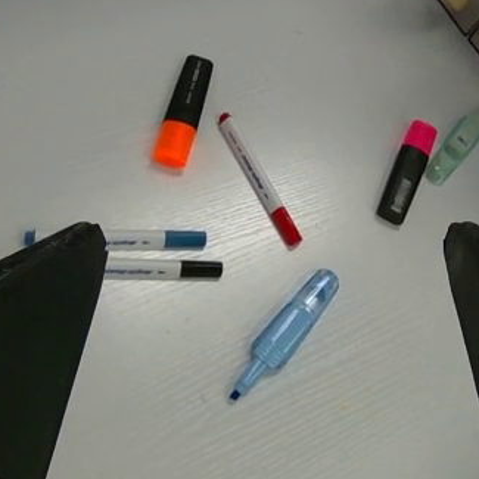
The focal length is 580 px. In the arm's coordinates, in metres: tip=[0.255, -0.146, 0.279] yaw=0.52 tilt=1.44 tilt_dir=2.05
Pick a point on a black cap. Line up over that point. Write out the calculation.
Black cap: pixel (192, 268)
Spot straight below the gripper: (163, 402)
Offset right in the picture ~ 0.009 m
Offset up in the picture ~ 0.088 m
Picture right, in the arm's axes = (cos(yaw), sin(yaw)) = (cos(0.52), sin(0.52)) = (0.868, 0.497)
Picture up, in the arm's axes = (-sin(yaw), cos(yaw)) = (-0.497, 0.868)
Move = offset right * picture right + offset up * picture up = 0.009 * (0.868, 0.497) + 0.088 * (-0.497, 0.868) = (-0.036, 0.081) m
Goal = tip + move = (0.255, -0.146) + (-0.036, 0.081) = (0.219, -0.065) m
Length of the move = sqrt((-0.036)**2 + 0.081**2) = 0.089 m
Lined up before the move (within 0.02 m)? 0.089 >= 0.02, so no
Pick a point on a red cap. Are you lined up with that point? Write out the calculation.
Red cap: pixel (280, 217)
Spot straight below the gripper: (163, 402)
Offset right in the picture ~ 0.073 m
Offset up in the picture ~ 0.137 m
Picture right, in the arm's axes = (cos(yaw), sin(yaw)) = (cos(0.52), sin(0.52)) = (0.868, 0.497)
Picture up, in the arm's axes = (-sin(yaw), cos(yaw)) = (-0.497, 0.868)
Move = offset right * picture right + offset up * picture up = 0.073 * (0.868, 0.497) + 0.137 * (-0.497, 0.868) = (-0.005, 0.155) m
Goal = tip + move = (0.255, -0.146) + (-0.005, 0.155) = (0.250, 0.009) m
Length of the move = sqrt((-0.005)**2 + 0.155**2) = 0.155 m
Lined up (within 0.02 m)? 0.155 >= 0.02, so no
